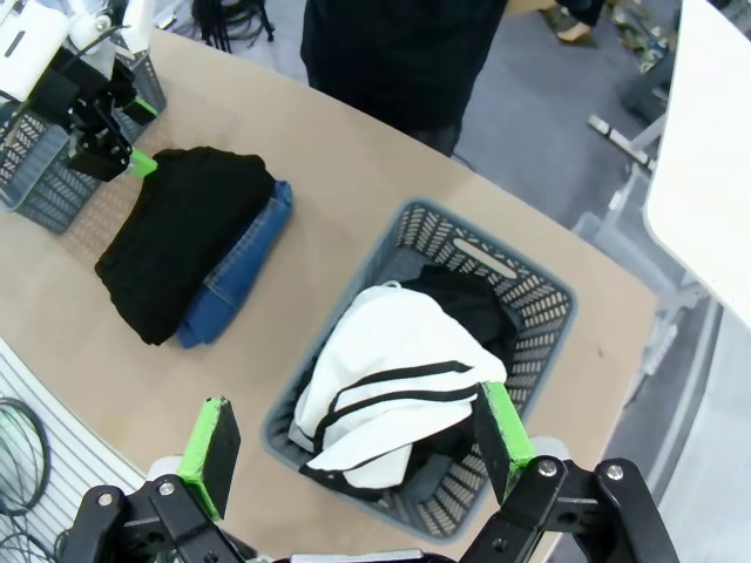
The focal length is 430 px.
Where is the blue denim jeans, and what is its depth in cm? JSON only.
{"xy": [223, 293], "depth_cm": 47.7}
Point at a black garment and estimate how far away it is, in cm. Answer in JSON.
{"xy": [204, 194], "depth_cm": 44.3}
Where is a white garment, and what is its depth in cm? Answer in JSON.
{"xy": [392, 329], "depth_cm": 39.8}
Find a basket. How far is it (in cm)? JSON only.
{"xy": [434, 504], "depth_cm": 45.9}
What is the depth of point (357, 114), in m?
0.605
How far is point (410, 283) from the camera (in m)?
0.516
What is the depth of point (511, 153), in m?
1.629
